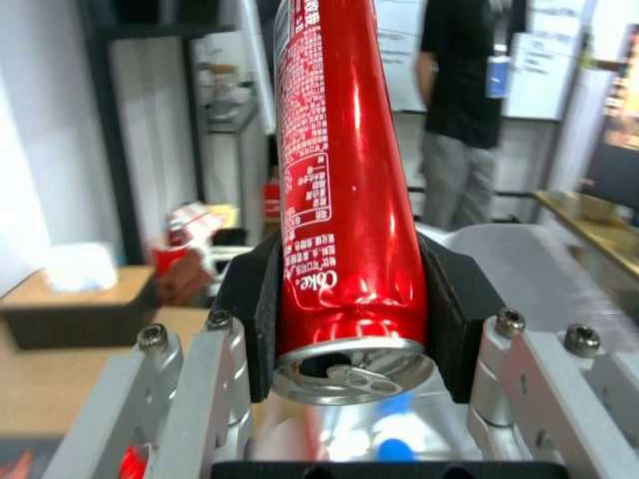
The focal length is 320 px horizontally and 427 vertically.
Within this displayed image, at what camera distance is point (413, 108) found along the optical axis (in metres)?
2.344
